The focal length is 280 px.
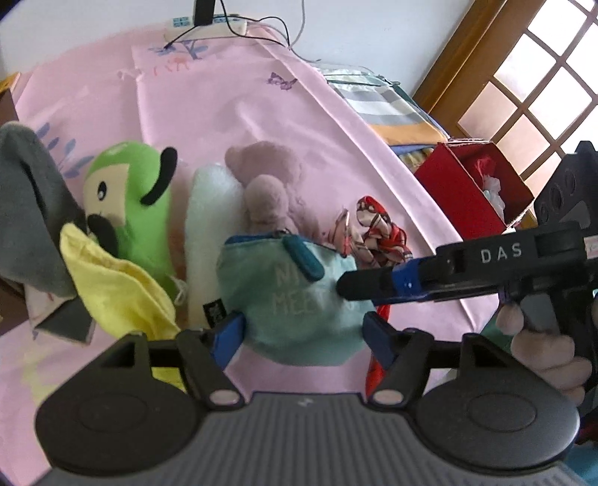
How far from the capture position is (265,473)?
36mm

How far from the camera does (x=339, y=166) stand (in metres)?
0.304

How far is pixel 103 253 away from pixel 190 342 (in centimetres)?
6.6

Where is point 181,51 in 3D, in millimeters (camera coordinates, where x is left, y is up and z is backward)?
(213, 338, -358)

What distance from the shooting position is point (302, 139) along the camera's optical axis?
0.309 metres

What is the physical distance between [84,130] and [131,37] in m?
0.318

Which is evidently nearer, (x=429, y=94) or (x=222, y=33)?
(x=222, y=33)

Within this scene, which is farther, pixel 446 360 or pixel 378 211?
pixel 378 211

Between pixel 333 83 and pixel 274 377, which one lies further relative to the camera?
pixel 333 83

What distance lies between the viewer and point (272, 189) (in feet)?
0.555

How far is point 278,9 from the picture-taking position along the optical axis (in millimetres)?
507

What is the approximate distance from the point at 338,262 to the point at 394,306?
109mm

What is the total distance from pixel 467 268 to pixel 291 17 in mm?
764

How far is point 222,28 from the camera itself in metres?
0.395

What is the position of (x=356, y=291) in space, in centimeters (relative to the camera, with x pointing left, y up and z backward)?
(-2.7, -2.4, -14.4)

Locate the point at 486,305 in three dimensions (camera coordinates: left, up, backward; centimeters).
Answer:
(-21.0, -6.8, -26.8)

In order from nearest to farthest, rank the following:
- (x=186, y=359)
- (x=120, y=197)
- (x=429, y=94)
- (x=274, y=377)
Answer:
(x=186, y=359), (x=120, y=197), (x=274, y=377), (x=429, y=94)

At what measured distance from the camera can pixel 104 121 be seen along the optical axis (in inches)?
9.70

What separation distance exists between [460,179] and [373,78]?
20.51 inches

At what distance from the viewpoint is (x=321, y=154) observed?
1.001 feet

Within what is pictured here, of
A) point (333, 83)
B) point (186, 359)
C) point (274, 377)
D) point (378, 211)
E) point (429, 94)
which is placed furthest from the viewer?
point (429, 94)

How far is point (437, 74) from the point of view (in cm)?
102.9

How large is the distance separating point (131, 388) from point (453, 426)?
0.246ft
